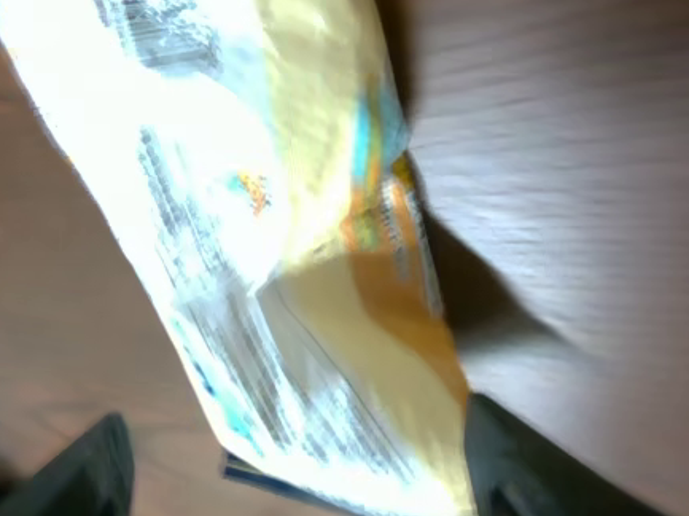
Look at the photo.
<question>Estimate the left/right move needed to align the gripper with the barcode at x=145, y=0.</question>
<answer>Left: 2.8 centimeters</answer>
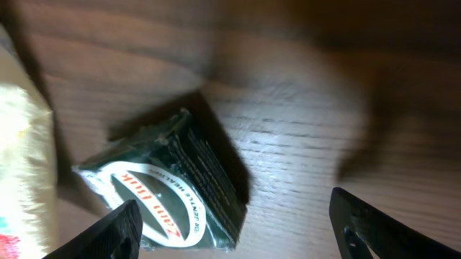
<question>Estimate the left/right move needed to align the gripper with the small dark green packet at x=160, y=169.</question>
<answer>Left: 2.7 centimeters</answer>
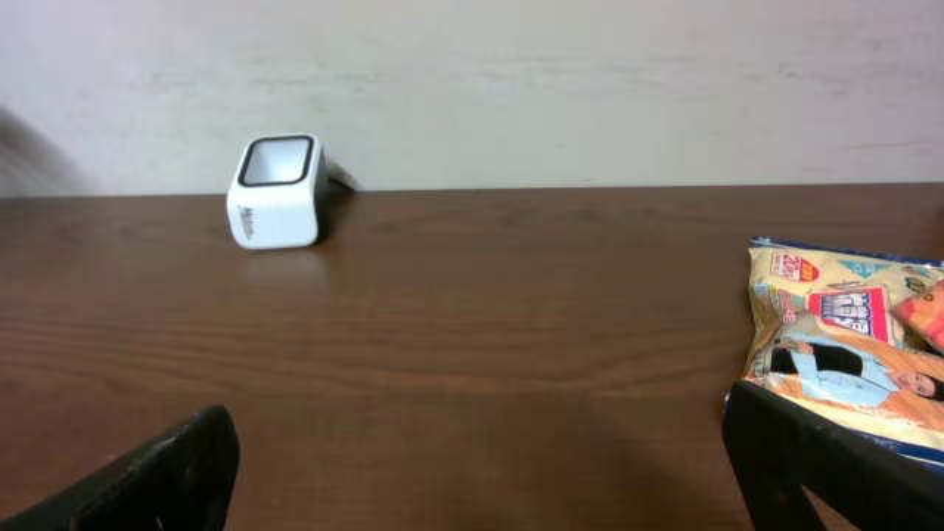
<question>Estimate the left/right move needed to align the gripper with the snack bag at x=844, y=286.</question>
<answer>Right: 27.7 centimeters</answer>
